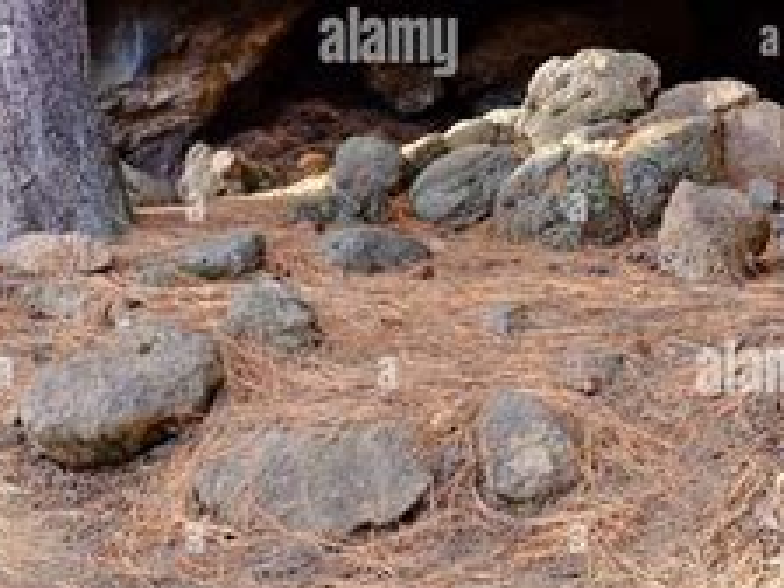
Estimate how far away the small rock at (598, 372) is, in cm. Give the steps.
Edges: (562, 370), (624, 370)
Real span: about 17.8 cm
Span in pixels = 624 - 562 = 62 px
Focal length: about 1460 px
Depth = focal length * real span / span in pixels = 1460 * 17.8 / 62 = 419.2 cm
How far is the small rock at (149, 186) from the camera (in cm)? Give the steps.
Edges: (120, 174), (180, 194)
Real span: about 33.3 cm
Span in pixels = sqrt((180 - 120)^2 + (194 - 174)^2) = 63 px
Depth = focal length * real span / span in pixels = 1460 * 33.3 / 63 = 771.7 cm
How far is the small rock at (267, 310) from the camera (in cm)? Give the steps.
Edges: (224, 322), (320, 323)
Real span: about 30.6 cm
Span in pixels = sqrt((320 - 224)^2 + (323 - 322)^2) = 96 px
Depth = focal length * real span / span in pixels = 1460 * 30.6 / 96 = 465.4 cm
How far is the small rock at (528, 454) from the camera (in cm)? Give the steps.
Edges: (526, 391), (526, 506)
Real span: about 30.0 cm
Span in pixels = 506 - 391 = 115 px
Depth = focal length * real span / span in pixels = 1460 * 30.0 / 115 = 380.9 cm
